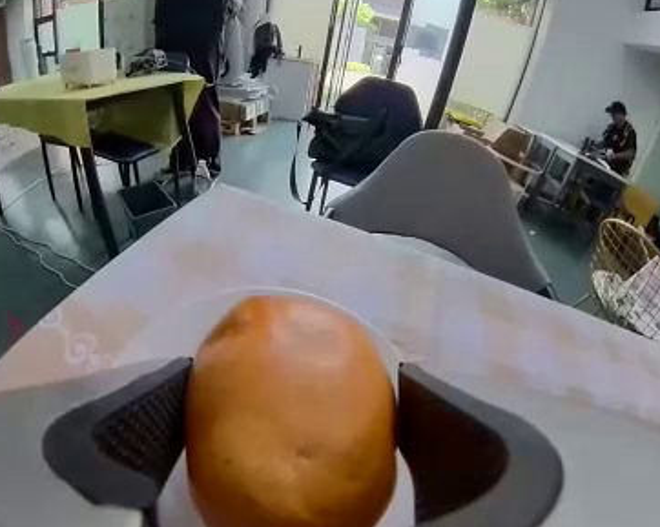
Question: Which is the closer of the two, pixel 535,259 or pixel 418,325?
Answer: pixel 418,325

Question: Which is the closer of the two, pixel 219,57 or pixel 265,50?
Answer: pixel 219,57

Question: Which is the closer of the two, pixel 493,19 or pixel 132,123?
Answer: pixel 132,123

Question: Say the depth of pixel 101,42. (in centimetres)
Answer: 242.7

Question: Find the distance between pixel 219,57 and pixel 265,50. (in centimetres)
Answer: 202.2

